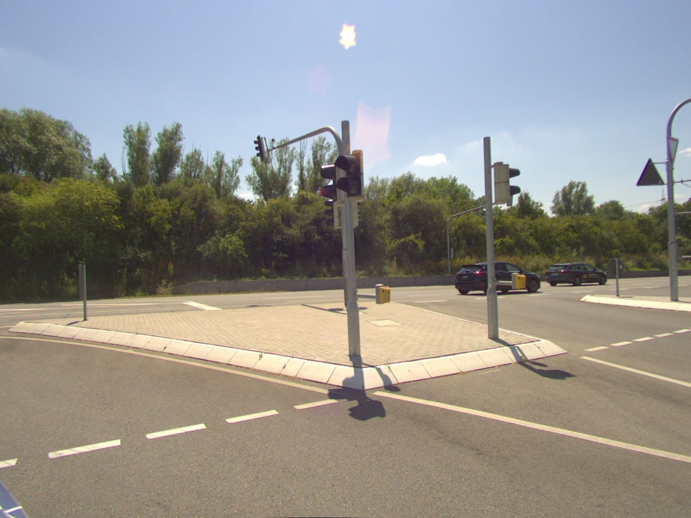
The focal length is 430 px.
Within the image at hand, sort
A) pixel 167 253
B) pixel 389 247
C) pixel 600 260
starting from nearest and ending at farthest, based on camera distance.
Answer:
pixel 167 253, pixel 389 247, pixel 600 260

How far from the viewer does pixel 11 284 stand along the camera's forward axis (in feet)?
80.1

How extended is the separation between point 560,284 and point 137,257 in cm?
2700

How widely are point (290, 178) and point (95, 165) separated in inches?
708

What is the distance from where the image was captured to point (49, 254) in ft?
87.4

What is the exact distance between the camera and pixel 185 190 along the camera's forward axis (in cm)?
3329

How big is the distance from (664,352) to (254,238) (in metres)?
31.3

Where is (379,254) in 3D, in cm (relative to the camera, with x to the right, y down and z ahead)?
(297, -42, 3874)

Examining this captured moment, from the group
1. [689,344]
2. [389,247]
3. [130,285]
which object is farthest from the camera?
[389,247]

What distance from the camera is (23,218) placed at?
76.5 feet

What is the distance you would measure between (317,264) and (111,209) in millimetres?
15665

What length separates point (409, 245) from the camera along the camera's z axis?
39557 millimetres

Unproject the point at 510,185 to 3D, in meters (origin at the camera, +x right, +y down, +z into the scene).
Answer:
(2.52, -1.09, 6.76)

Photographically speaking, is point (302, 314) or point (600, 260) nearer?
point (302, 314)

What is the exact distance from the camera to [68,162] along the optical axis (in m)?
34.7

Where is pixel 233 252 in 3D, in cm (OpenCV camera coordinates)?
(-806, -47, 3064)

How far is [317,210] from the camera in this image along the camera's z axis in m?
35.6

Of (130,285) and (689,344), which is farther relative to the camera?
(130,285)

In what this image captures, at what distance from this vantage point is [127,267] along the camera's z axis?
2740cm

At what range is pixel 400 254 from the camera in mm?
39317

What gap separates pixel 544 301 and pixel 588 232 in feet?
145

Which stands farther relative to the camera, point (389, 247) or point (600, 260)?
point (600, 260)

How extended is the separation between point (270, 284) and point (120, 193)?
11.7 metres
